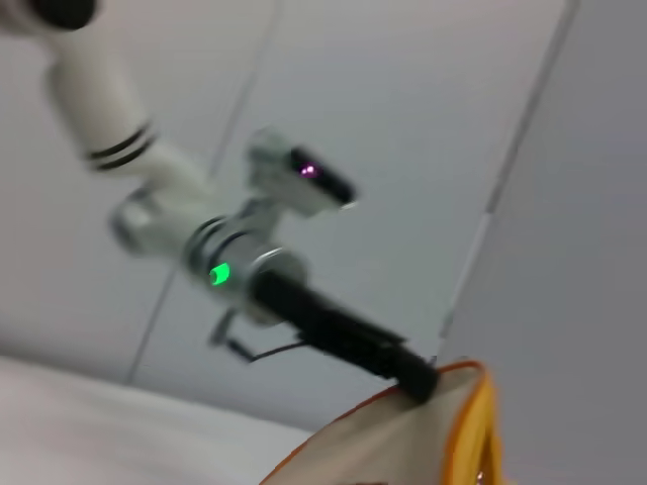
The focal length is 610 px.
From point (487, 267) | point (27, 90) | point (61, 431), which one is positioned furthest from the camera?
point (487, 267)

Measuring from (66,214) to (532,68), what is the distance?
689mm

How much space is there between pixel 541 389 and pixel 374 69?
1.547ft

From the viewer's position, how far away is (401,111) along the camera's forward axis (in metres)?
0.863

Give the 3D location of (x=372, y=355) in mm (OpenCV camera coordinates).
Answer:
(27, 73, 399)

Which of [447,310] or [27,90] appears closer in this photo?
[27,90]

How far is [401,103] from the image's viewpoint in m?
0.861

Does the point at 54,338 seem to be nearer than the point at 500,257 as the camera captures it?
Yes

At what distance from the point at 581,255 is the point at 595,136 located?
6.45 inches

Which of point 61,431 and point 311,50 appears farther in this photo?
point 311,50

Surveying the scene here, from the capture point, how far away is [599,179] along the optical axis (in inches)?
31.09

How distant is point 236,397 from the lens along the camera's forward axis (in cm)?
82.0

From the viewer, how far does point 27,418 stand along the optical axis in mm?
558

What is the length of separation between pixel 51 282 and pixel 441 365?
21.50 inches

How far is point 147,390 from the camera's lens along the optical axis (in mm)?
775

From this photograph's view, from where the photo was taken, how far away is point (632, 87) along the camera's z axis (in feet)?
2.603

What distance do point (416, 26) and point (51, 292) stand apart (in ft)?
1.922

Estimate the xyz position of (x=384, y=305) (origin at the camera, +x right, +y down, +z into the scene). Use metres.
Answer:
(0.079, 0.090, 0.889)

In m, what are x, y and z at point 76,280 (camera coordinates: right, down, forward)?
(-0.300, 0.043, 0.729)

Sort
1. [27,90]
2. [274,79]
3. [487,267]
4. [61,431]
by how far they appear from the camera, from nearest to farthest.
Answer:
[61,431] < [27,90] < [274,79] < [487,267]

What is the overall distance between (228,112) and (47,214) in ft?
0.805

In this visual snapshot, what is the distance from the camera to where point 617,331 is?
2.322ft

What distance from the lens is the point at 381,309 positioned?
0.888 meters
